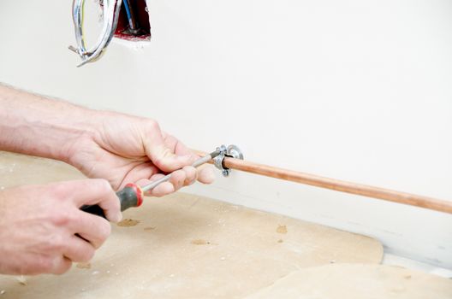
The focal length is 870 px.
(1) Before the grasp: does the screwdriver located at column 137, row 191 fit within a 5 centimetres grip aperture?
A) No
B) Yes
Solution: B
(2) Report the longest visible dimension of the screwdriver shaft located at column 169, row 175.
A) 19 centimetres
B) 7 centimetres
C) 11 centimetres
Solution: C
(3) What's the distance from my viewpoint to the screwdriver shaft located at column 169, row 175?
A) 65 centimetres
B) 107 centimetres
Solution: B
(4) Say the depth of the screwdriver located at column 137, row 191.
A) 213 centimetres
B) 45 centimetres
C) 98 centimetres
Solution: C
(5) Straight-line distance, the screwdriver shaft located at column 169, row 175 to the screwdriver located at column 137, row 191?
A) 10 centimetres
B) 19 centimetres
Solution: A
